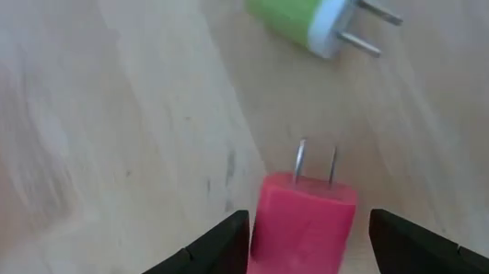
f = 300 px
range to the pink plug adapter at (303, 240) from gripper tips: 2.0 centimeters
